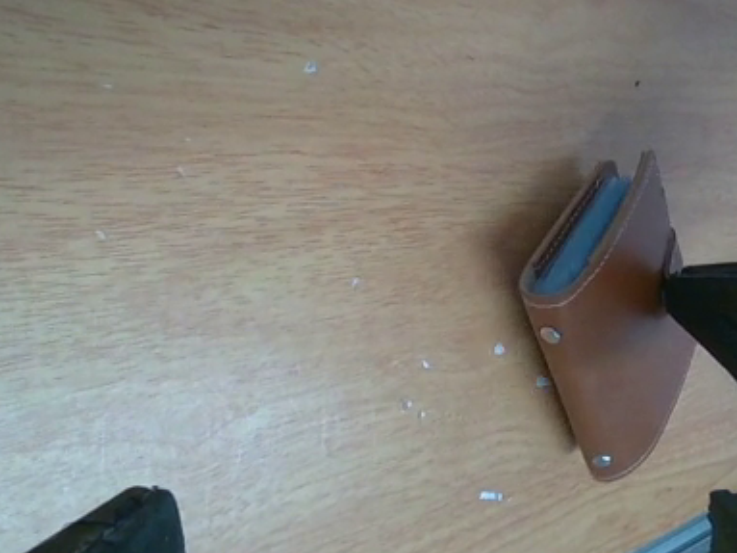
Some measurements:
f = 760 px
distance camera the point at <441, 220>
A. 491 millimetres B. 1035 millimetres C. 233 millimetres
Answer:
C.
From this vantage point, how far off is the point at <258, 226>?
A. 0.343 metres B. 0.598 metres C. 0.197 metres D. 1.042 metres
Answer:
C.
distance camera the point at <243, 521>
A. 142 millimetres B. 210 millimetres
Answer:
B.
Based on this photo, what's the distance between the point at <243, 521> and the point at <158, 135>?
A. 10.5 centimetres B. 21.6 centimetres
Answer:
A.
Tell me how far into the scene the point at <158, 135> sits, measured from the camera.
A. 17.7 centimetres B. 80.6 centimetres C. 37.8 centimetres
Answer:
A.
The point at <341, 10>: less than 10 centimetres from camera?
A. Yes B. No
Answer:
B.
